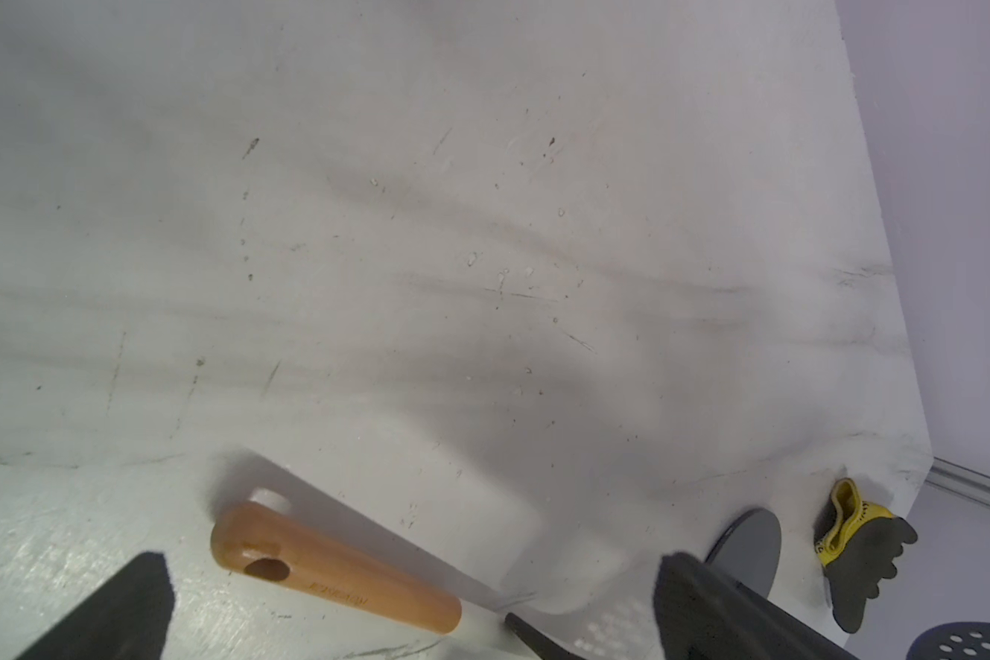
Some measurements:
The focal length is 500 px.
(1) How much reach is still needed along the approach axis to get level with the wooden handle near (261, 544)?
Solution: 57 mm
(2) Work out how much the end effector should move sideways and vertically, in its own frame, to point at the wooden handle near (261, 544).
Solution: left 55 mm, down 62 mm
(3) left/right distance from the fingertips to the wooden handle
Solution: left 55 mm
